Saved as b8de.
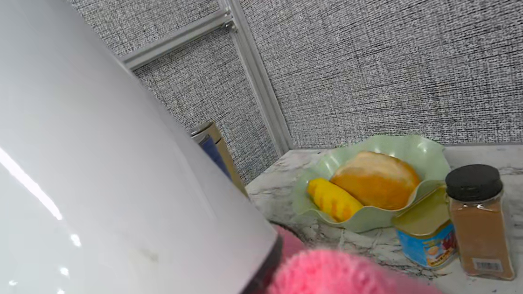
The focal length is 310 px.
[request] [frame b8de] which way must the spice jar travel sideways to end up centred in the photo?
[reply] left
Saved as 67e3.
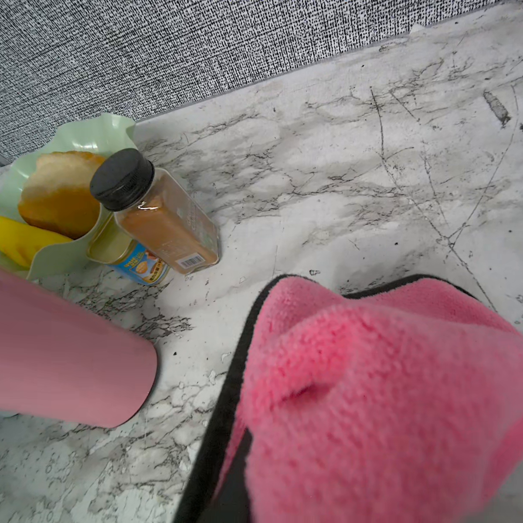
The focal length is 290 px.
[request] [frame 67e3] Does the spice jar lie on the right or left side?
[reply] left
